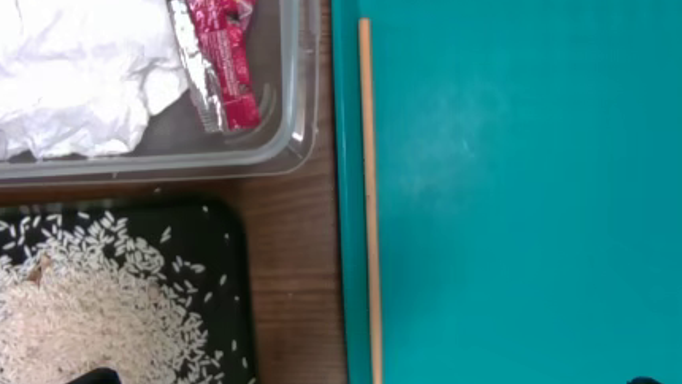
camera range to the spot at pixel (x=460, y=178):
30.6 cm
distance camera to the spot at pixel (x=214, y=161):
29.6 cm
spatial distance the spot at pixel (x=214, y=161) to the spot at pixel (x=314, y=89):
7.0 cm
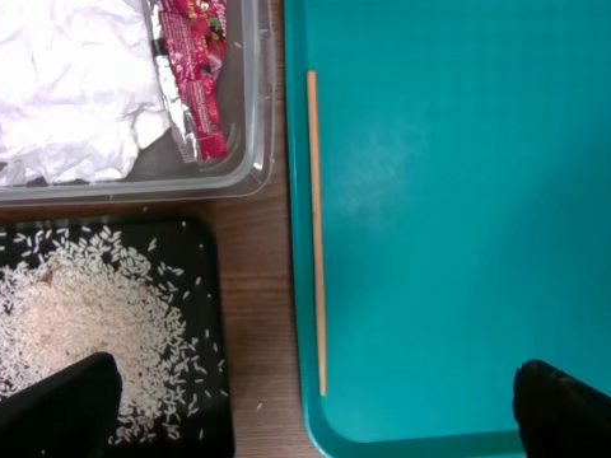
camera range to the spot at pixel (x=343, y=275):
31.1 cm
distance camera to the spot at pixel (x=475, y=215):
31.0 cm
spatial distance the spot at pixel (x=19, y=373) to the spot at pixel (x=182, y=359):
11.8 cm
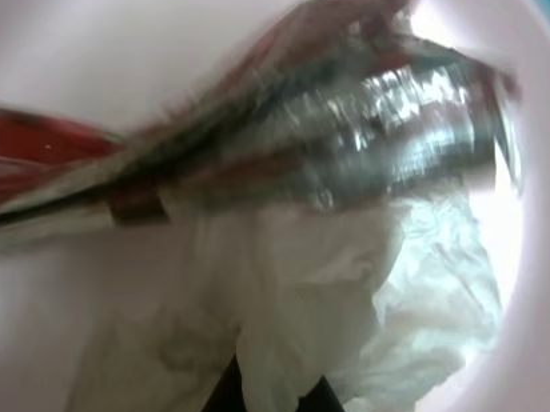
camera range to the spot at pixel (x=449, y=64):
11.0 cm
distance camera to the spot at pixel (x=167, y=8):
10.8 cm
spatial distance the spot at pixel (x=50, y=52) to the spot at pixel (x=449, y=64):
10.1 cm
